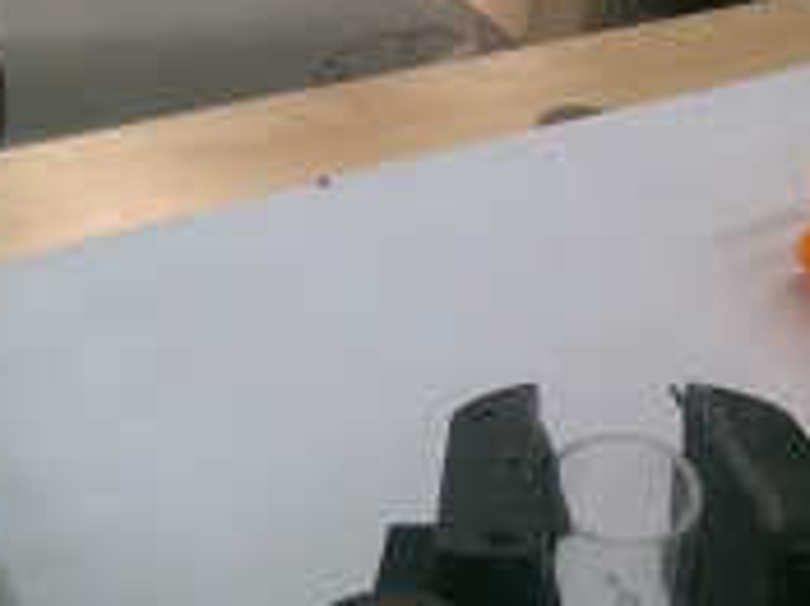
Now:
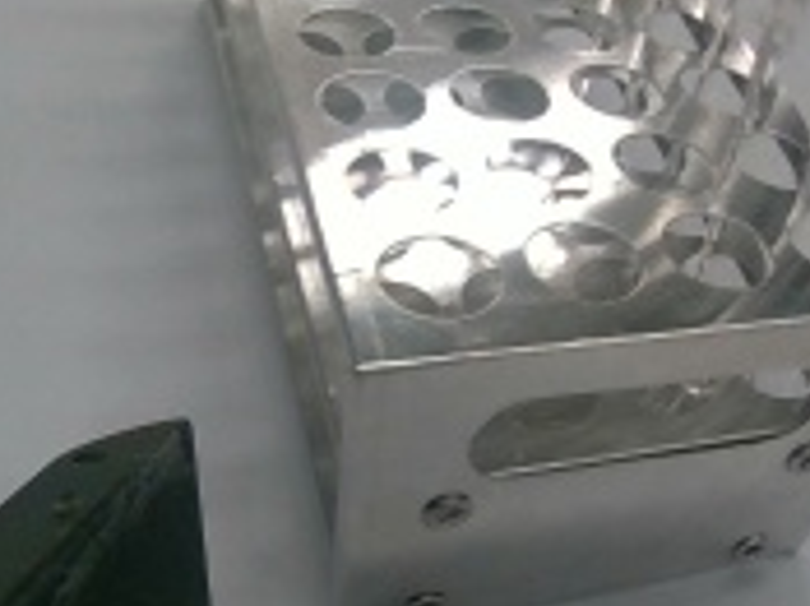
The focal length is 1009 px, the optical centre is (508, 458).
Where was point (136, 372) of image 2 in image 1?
out of view
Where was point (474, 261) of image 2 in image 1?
out of view
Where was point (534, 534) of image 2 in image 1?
out of view
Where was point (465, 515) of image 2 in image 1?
out of view
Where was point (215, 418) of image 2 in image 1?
out of view
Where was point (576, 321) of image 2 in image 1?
out of view
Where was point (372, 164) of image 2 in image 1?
out of view
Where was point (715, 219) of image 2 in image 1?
out of view
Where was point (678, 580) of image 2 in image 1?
out of view
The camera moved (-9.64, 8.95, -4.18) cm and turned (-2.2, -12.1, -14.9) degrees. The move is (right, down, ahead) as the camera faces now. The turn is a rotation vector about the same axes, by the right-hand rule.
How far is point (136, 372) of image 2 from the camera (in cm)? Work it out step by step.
In image 1: out of view, so can't triangulate
Depth by eye ≈ 22.9 cm
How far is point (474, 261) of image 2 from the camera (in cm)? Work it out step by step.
In image 1: out of view, so can't triangulate
Depth by eye ≈ 15.4 cm
